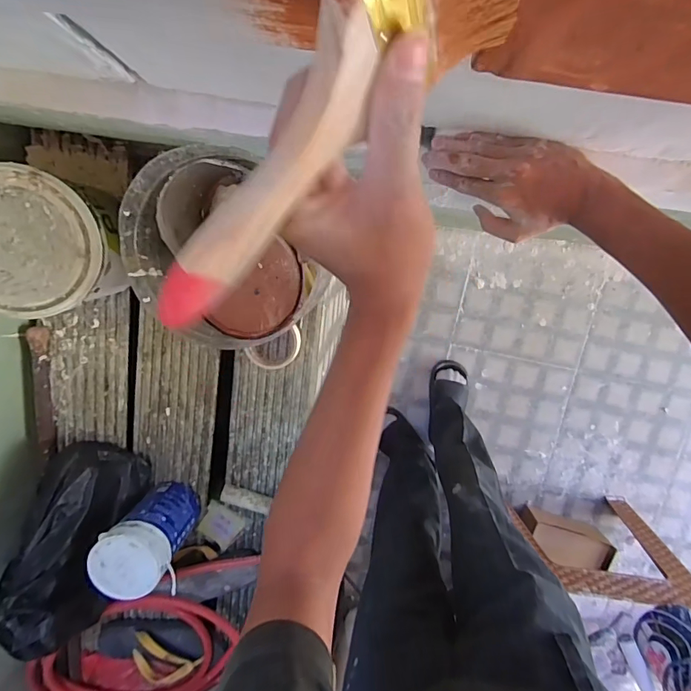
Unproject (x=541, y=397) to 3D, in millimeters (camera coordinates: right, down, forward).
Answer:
(598, 155, 1239)

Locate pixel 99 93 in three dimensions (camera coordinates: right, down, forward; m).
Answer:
(-0.239, -0.249, 0.431)

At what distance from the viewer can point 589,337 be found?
1193 millimetres

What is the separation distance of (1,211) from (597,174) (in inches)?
25.25

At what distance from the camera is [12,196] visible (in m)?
0.506

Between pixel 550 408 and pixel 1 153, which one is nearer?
pixel 1 153

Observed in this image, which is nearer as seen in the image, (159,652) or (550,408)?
(159,652)

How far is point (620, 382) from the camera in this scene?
119.8cm

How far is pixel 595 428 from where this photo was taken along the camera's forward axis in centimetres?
123.5

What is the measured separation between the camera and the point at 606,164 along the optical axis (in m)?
0.405

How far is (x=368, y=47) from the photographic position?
5.65 inches

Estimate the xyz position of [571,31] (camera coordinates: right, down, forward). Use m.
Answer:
(0.099, -0.138, 0.173)

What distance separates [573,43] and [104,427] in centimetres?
83.5

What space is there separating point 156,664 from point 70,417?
0.487 meters

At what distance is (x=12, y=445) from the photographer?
2.355 ft

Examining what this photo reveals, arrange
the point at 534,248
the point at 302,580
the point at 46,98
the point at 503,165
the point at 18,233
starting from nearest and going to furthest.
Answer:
the point at 302,580 → the point at 503,165 → the point at 46,98 → the point at 18,233 → the point at 534,248

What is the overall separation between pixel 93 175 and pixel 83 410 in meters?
0.385

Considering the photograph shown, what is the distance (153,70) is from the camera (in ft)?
1.316

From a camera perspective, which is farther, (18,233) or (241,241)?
(18,233)

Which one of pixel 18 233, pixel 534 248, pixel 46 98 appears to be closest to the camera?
pixel 46 98

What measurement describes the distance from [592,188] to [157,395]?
718 mm

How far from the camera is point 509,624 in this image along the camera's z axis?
525 mm

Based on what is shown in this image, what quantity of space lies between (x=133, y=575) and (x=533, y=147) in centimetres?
76.2
